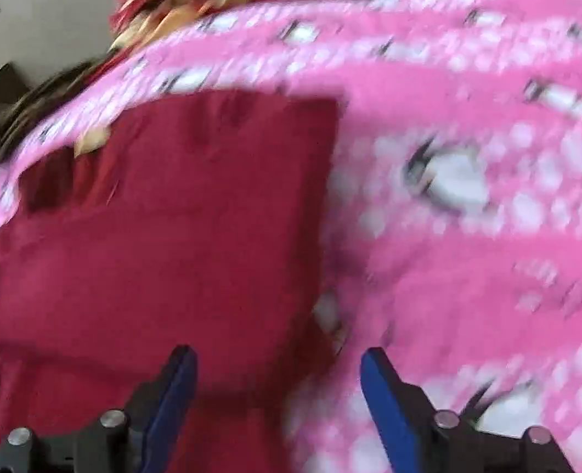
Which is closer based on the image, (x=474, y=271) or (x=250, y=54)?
(x=474, y=271)

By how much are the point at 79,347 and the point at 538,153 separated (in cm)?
30.5

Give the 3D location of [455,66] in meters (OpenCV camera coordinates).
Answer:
(0.122, -0.129, 0.206)

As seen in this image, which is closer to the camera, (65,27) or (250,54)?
(250,54)

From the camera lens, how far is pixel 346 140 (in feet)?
0.615

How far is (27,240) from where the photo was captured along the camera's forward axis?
0.790 feet

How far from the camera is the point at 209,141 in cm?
20.6

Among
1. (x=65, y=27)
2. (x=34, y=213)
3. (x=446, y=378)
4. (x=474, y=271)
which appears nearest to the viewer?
(x=446, y=378)

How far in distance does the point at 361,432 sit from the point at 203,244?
0.119 m

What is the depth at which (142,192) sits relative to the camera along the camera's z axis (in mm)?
214

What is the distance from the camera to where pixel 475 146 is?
17.0cm

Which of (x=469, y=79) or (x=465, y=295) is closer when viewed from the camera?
(x=465, y=295)

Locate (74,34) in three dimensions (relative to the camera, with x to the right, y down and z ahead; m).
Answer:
(-0.933, -0.928, 1.059)

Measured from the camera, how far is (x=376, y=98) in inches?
7.73

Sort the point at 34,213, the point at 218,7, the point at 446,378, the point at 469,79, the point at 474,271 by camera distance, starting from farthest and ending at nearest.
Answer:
the point at 218,7
the point at 34,213
the point at 469,79
the point at 474,271
the point at 446,378

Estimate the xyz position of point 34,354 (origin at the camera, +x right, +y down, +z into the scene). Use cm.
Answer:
(-20.3, 8.9, 19.6)

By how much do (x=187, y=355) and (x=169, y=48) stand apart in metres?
0.378

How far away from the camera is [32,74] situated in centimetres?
120.1

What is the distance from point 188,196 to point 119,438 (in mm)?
149

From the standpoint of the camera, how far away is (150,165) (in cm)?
22.2

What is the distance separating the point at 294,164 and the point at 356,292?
0.069 metres

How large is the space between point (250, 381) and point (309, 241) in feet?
0.211

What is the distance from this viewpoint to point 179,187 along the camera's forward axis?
0.199 meters
